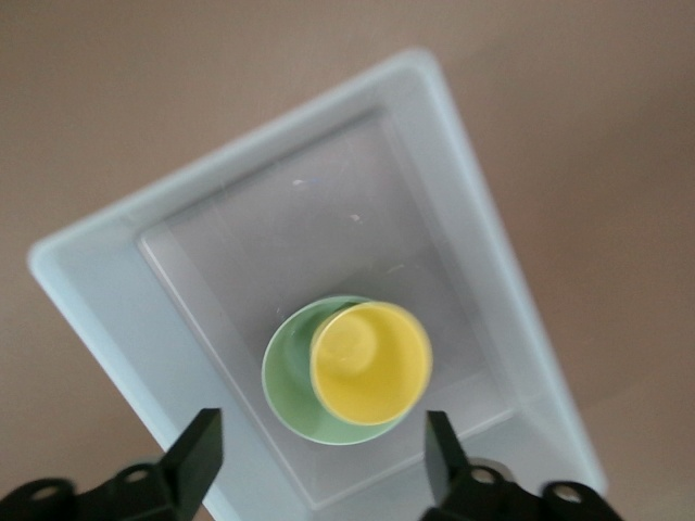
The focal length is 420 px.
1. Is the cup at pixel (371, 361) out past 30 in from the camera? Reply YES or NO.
NO
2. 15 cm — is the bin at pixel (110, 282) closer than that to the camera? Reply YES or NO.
NO
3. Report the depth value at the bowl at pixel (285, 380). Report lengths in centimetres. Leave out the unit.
33.7
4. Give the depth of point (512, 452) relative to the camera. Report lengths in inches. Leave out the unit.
14.0
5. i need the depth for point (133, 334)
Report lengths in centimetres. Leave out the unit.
26.8
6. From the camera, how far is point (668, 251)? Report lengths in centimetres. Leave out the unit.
36.3
